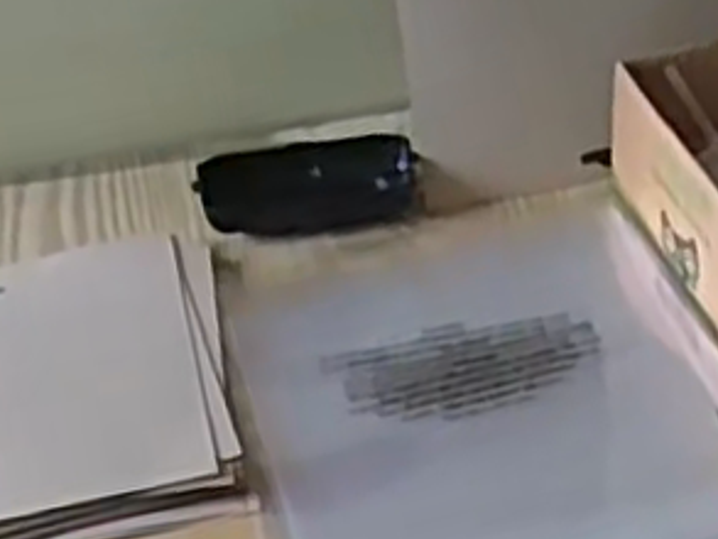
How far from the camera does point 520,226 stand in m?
0.754

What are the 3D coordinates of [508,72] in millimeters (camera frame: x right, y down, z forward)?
(76, -101, 755)

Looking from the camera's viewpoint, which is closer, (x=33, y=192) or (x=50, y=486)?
(x=50, y=486)

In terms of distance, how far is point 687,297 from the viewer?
680 millimetres

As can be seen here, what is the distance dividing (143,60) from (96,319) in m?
0.185

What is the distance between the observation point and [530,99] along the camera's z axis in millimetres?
759

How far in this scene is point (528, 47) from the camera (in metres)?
0.753

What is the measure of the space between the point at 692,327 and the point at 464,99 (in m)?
0.175

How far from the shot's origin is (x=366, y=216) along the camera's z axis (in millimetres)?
768

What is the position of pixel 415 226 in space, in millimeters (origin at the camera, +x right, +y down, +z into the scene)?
(29, -22, 764)

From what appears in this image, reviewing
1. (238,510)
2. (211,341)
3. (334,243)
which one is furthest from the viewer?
(334,243)

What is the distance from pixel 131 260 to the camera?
740mm

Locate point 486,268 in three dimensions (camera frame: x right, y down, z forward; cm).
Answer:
(6.3, -0.1, 73.2)

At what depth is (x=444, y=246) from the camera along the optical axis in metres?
0.751

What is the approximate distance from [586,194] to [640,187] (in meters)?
0.040

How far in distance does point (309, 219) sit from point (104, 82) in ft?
0.498

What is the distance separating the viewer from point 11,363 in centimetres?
68.9

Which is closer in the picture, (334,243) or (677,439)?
(677,439)

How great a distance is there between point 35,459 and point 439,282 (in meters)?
0.213

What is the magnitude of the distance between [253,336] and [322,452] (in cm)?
8.8

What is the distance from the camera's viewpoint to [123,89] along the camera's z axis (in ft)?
2.706

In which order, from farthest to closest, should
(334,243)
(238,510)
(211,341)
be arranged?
(334,243) > (211,341) > (238,510)

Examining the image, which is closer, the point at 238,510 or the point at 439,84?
the point at 238,510
